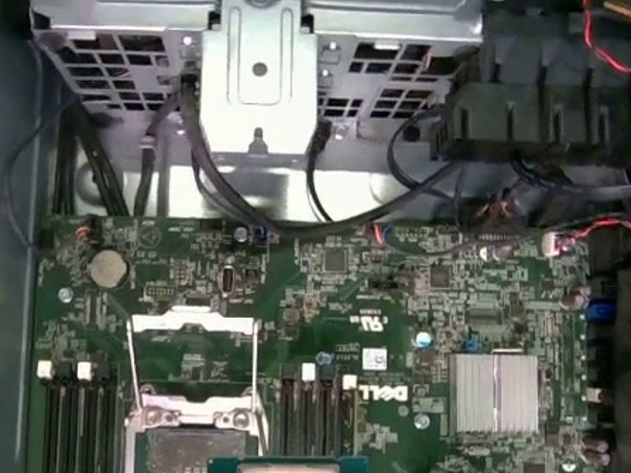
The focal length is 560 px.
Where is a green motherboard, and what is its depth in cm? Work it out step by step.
Position in the image: (407, 352)
Edges: (32, 402), (585, 411)
Size in pixels = √((585 − 32)² + (411 − 402)²) = 553 px
Real size ≈ 29.9 cm
Depth = focal length × real size ÷ size in pixels = 560 × 29.9 ÷ 553 = 30.3 cm
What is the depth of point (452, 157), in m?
0.261
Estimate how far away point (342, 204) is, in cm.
32.4
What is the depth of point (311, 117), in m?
0.230
